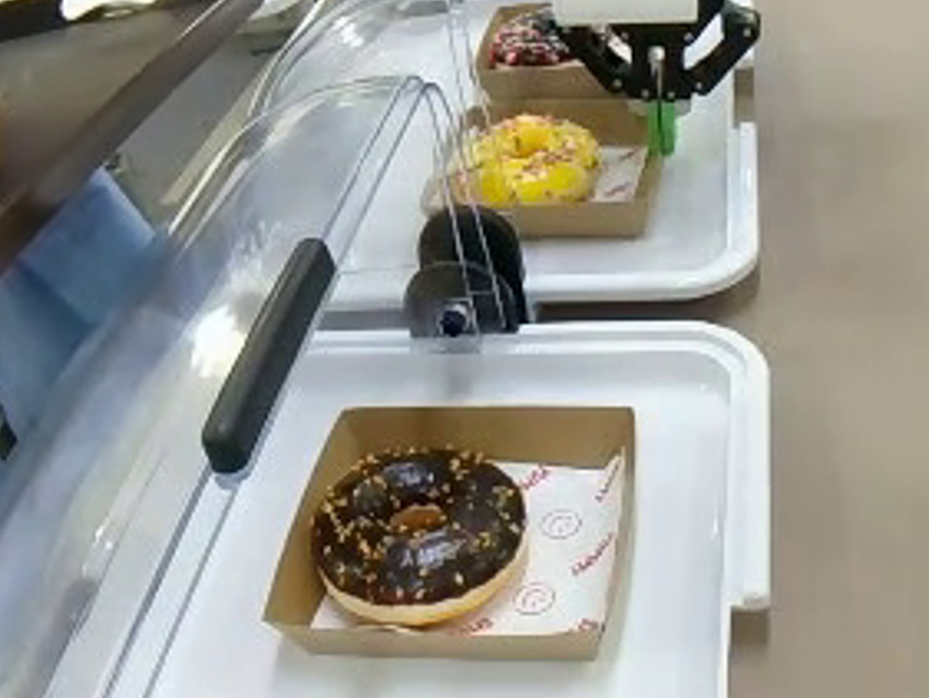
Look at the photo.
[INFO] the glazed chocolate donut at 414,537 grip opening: 3.5 in.
